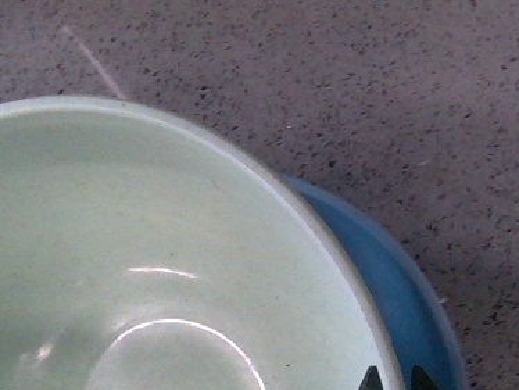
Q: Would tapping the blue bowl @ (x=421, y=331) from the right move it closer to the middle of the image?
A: yes
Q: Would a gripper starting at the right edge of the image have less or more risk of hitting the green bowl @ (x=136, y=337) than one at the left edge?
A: less
